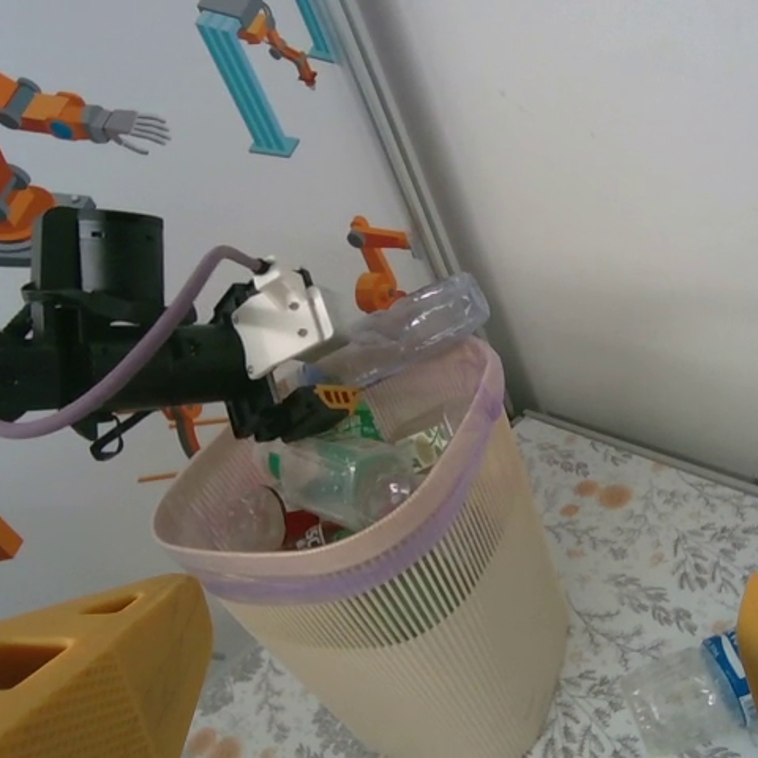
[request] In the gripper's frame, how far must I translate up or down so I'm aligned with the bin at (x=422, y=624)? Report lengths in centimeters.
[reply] Down 25.5 cm.
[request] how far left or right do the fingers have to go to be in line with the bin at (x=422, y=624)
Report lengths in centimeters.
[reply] Left 3.2 cm.
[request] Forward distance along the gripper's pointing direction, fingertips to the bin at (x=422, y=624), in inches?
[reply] 8.9 in.
